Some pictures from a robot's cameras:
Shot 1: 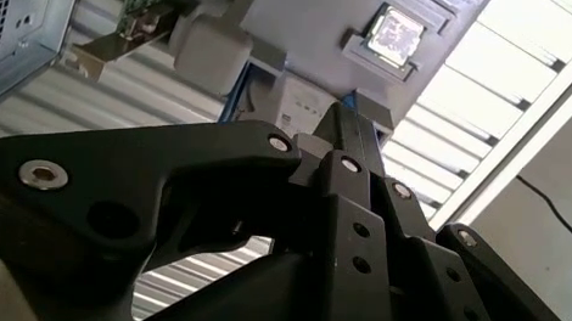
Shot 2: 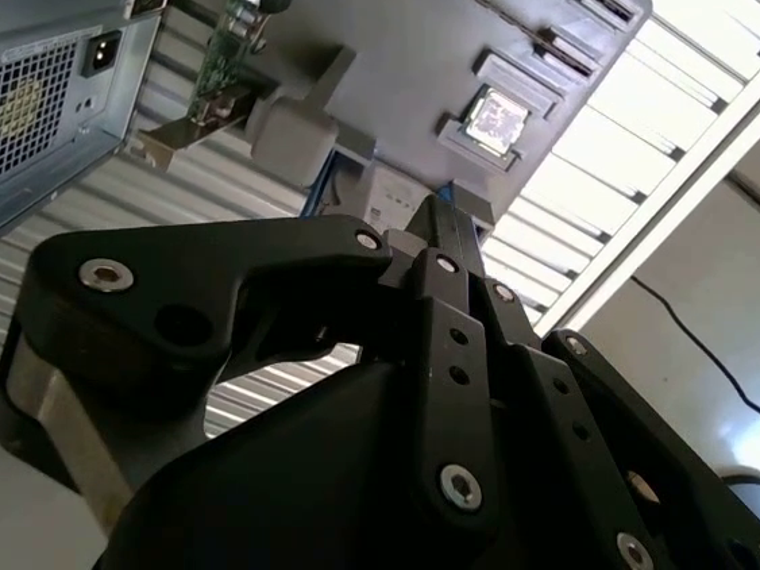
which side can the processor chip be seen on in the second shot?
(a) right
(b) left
(a) right
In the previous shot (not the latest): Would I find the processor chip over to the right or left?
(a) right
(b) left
(a) right
